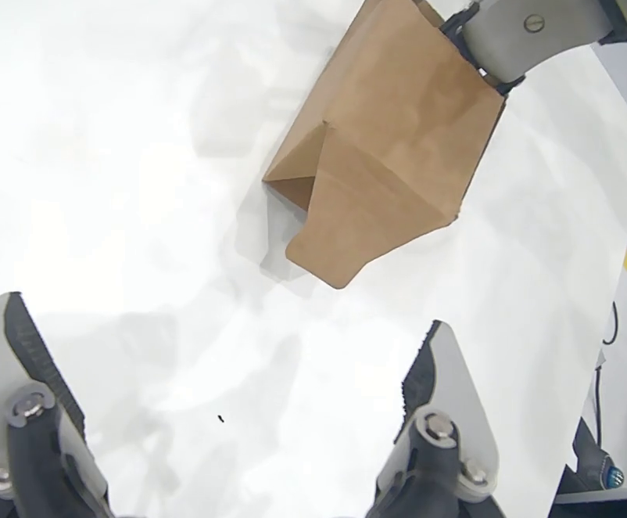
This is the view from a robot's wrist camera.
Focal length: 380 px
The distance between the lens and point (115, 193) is 0.187 meters.
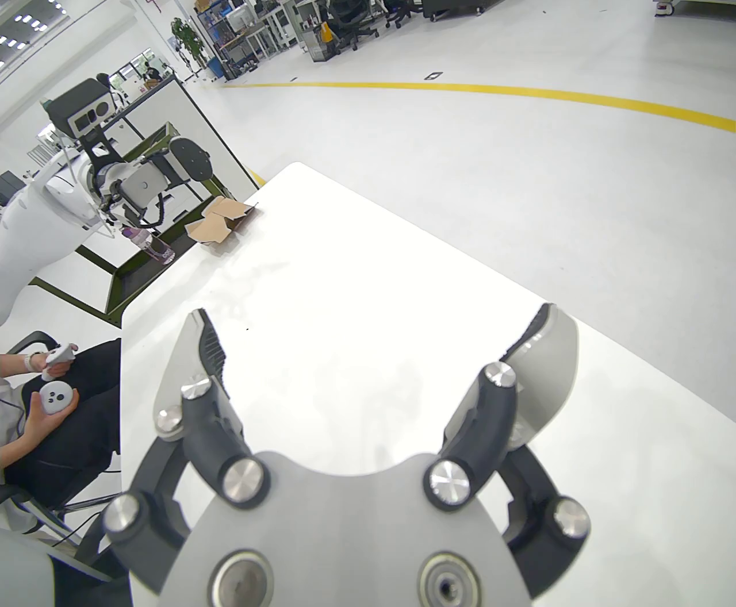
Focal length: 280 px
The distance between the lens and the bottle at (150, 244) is 0.965 meters.
